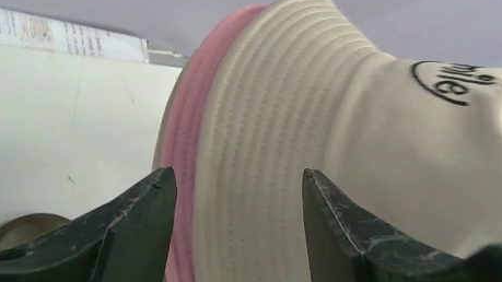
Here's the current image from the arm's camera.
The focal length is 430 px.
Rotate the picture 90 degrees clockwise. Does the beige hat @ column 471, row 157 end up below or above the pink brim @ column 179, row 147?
Below.
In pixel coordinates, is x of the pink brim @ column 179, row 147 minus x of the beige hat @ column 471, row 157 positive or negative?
Negative.
